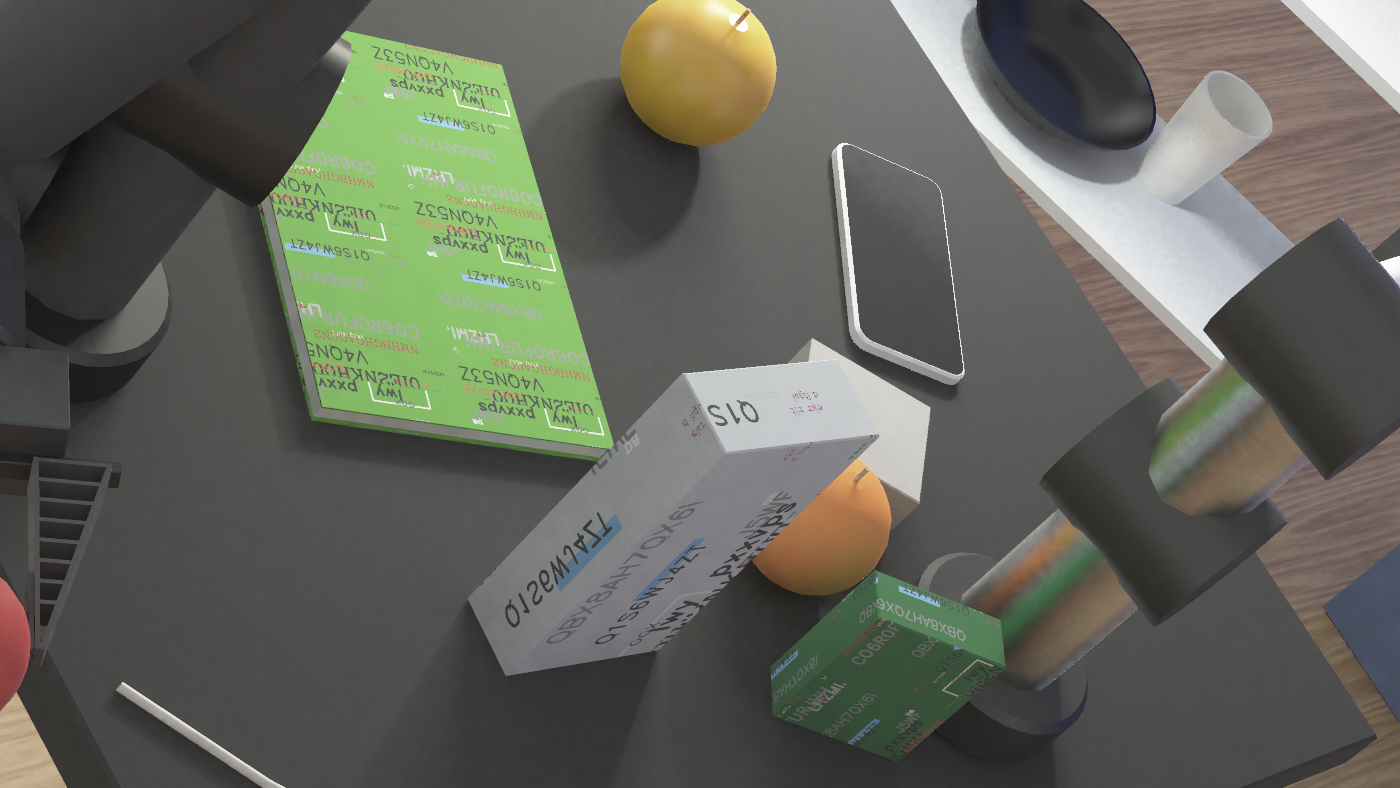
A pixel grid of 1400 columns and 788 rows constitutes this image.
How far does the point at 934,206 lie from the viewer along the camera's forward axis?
2.002 metres

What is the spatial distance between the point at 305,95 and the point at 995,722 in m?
0.498

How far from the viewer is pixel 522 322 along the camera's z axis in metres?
1.744

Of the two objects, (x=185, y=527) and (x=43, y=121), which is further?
(x=185, y=527)

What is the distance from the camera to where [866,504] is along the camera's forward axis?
1.721 m

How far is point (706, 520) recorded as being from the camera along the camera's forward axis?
5.124 feet

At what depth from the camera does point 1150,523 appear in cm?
166.2

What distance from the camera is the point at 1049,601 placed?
67.55 inches

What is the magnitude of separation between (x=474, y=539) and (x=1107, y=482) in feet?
0.954

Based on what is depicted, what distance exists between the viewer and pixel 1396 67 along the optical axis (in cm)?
258.7

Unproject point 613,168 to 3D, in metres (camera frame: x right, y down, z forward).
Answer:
(-0.045, -0.116, 1.874)

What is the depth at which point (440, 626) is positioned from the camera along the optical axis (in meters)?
1.610

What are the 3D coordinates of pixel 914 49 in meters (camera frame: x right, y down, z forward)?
(0.124, -0.199, 2.099)

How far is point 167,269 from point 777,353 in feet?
1.167

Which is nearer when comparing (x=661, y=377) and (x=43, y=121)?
(x=43, y=121)

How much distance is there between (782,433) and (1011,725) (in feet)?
0.908

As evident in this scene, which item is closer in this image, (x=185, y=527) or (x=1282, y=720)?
(x=185, y=527)

